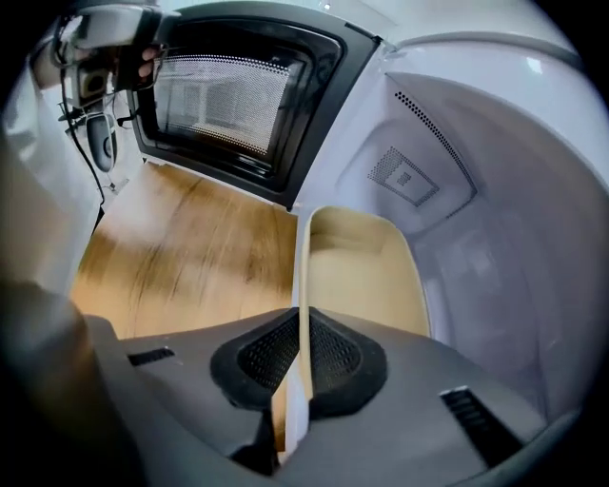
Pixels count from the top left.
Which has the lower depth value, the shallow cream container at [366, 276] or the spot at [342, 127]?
Measured from the camera, the closer of the shallow cream container at [366, 276] and the spot at [342, 127] is the spot at [342, 127].
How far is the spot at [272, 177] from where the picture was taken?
In this image, the depth of the spot at [272, 177] is roughly 18.2 centimeters.
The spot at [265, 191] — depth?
The distance between the camera and the spot at [265, 191] comes out to 19.4 centimeters.
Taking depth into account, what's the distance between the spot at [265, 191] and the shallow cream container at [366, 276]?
Measured point to point, the spot at [265, 191] and the shallow cream container at [366, 276] are 16.8 centimeters apart.
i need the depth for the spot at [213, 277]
The estimated depth of the spot at [213, 277] from the camera is 15.4 centimeters.
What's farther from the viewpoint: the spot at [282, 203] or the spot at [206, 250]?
Ranking the spot at [282, 203] and the spot at [206, 250] by depth, the farther comes out as the spot at [282, 203].
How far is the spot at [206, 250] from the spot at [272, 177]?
The segment joining the spot at [206, 250] and the spot at [272, 177] has a length of 13.1 centimeters.
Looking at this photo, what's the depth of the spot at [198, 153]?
From the lens, the spot at [198, 153] is about 15.3 centimeters away.
